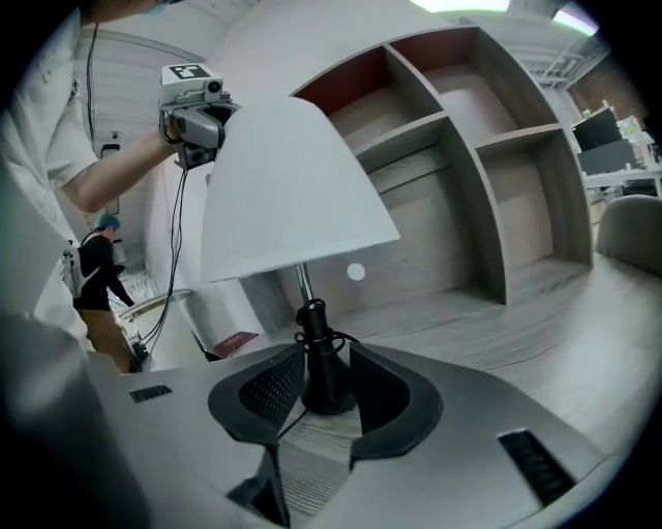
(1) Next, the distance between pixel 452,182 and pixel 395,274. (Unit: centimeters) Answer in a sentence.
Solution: Pixel 452,182 and pixel 395,274 sit about 26 cm from each other.
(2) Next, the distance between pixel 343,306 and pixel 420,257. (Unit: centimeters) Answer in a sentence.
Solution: Pixel 343,306 and pixel 420,257 sit about 26 cm from each other.
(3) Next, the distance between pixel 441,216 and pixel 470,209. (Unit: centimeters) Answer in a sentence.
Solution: Pixel 441,216 and pixel 470,209 sit about 7 cm from each other.
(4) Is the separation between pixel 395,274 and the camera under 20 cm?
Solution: nope
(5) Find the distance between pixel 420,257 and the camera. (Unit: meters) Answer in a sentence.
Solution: The camera is separated from pixel 420,257 by 0.34 m.
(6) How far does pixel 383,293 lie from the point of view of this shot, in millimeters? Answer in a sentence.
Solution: Along the camera's viewing axis, pixel 383,293 is 406 mm out.
